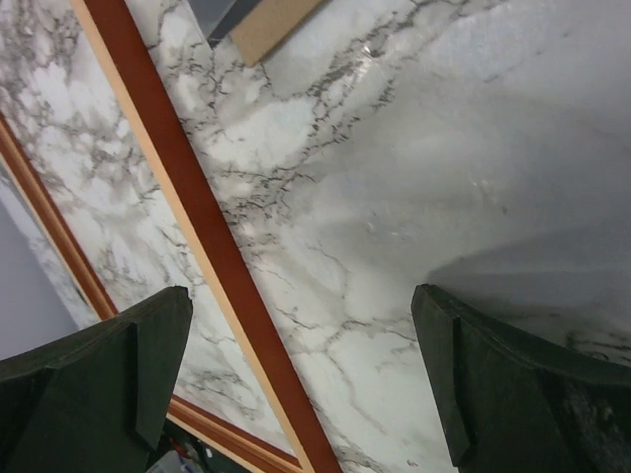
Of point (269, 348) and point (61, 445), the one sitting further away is point (269, 348).
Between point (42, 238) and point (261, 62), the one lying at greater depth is point (42, 238).
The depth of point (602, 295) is 11.0 centimetres.
